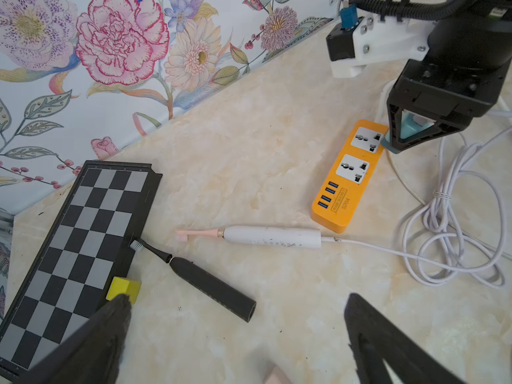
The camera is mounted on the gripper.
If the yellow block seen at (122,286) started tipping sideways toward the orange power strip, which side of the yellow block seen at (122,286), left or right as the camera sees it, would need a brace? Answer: right
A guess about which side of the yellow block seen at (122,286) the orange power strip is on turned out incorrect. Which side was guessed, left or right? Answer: left
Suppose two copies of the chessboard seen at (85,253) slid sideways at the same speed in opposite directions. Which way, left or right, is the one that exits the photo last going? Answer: right
